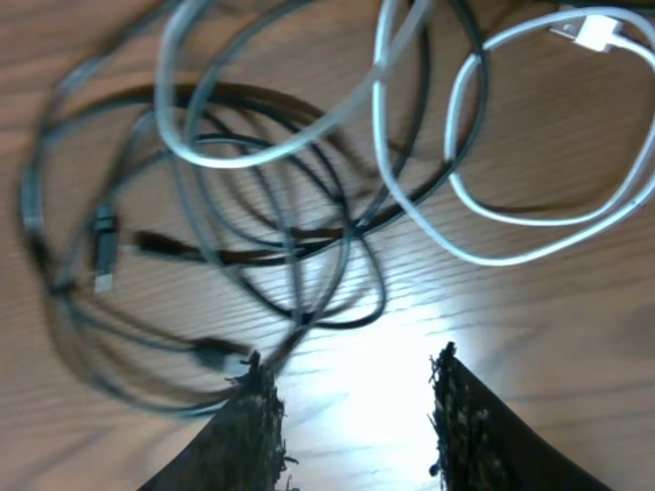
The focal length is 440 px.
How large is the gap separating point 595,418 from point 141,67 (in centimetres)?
32.1

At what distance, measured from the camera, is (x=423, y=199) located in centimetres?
22.4

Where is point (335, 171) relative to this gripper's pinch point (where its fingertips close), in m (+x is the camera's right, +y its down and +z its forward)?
(0.000, -0.072, 0.130)

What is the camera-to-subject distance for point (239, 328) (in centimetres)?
26.2

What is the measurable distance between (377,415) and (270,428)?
0.21 metres

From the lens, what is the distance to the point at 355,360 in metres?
0.26

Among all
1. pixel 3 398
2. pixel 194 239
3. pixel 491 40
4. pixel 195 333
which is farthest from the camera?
pixel 3 398

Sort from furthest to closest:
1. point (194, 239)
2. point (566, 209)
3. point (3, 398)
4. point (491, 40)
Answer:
point (3, 398)
point (194, 239)
point (566, 209)
point (491, 40)

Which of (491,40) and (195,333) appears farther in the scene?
(195,333)

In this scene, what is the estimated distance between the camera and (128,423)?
294 millimetres

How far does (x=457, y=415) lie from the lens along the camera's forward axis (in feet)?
0.24

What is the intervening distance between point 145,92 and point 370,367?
19.3 centimetres

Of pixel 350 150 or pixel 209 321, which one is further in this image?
pixel 209 321

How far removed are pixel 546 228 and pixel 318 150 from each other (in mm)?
124

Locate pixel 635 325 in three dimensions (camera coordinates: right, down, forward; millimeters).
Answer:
(172, 45, 239)

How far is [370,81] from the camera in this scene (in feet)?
0.69

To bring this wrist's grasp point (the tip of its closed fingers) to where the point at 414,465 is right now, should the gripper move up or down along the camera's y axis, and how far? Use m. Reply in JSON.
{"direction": "down", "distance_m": 0.109}

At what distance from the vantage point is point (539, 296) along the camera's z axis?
23.8cm

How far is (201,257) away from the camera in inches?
9.78

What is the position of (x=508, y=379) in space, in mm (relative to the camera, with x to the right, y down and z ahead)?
(107, 80, 258)

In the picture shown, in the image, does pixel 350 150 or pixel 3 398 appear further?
pixel 3 398

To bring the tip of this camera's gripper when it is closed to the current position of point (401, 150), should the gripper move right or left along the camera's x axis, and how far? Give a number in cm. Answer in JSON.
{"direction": "right", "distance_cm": 3.3}

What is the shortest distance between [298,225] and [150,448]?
189 mm

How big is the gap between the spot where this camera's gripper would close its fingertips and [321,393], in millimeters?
186

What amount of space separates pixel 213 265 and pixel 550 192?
0.18 m

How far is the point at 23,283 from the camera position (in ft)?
0.87

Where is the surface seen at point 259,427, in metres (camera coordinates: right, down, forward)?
(-0.011, 0.031, 0.075)
